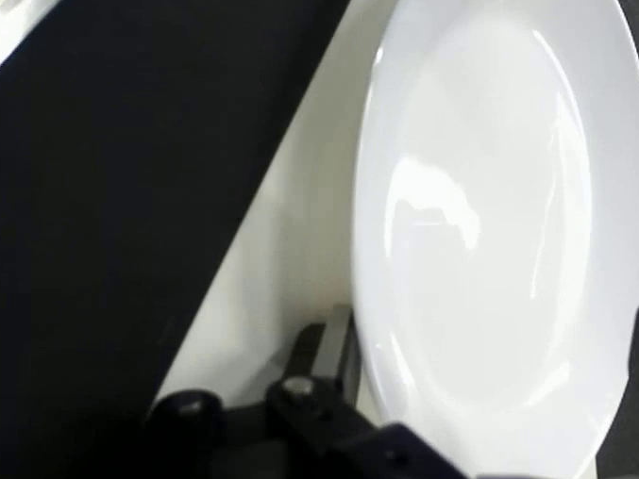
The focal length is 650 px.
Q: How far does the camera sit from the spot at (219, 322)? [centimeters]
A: 13.8 centimetres.
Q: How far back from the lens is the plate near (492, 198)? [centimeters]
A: 20.9 centimetres.
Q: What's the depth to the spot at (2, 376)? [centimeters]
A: 10.8 centimetres.
